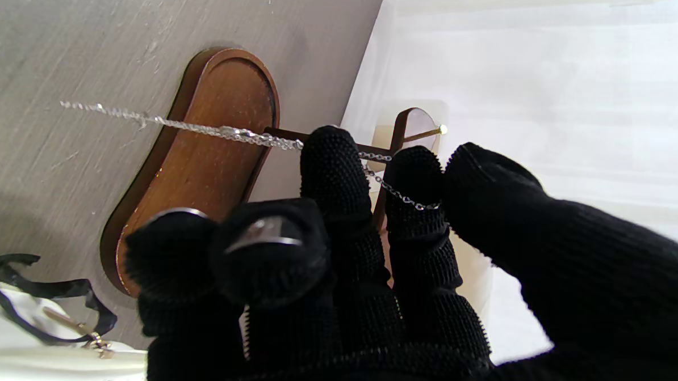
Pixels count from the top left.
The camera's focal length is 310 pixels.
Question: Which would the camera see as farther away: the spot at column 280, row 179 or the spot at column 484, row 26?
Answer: the spot at column 484, row 26

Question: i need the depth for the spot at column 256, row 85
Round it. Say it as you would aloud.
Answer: thirty-three centimetres

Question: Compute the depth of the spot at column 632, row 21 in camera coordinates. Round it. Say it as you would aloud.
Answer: forty-seven centimetres

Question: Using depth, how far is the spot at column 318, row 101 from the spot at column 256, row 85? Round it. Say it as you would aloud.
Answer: nineteen centimetres

